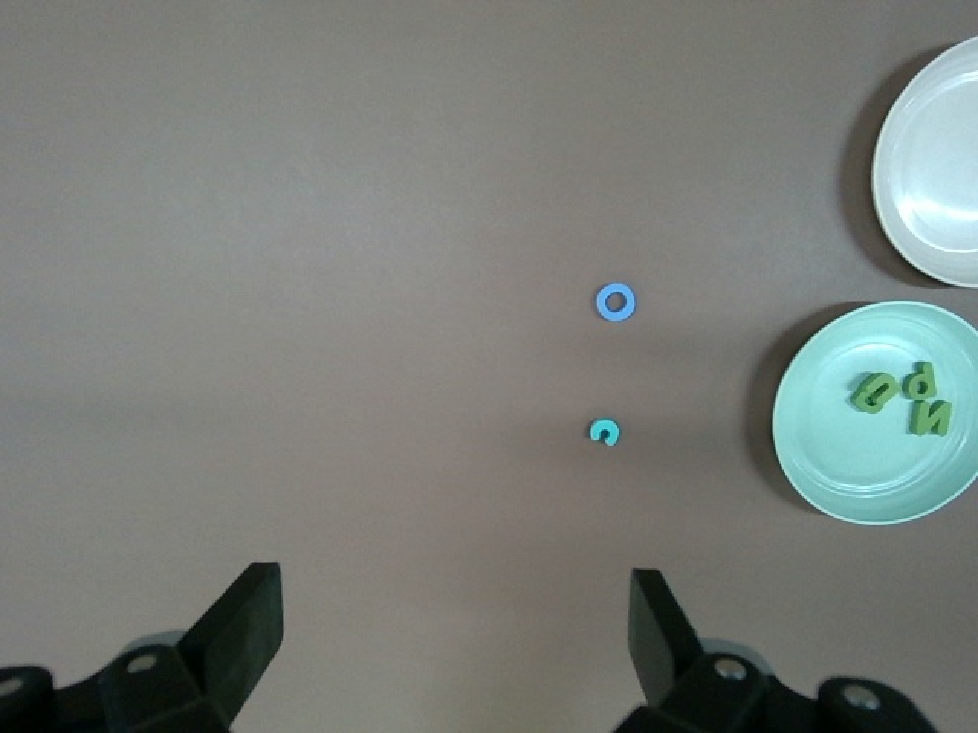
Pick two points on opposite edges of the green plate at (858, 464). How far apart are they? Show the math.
Actual span ≈ 19.7 cm
Opposite edges: (875, 304), (875, 524)
Span in pixels = 524 − 304 = 220 px
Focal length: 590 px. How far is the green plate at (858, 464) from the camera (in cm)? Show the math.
Depth = focal length × actual span / span in pixels = 590 × 19.7 / 220 = 52.8 cm
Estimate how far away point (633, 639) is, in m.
0.148
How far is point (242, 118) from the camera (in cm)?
49.3
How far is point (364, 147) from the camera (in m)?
0.496
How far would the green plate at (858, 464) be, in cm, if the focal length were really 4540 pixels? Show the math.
Depth = focal length × actual span / span in pixels = 4540 × 19.7 / 220 = 406.5 cm
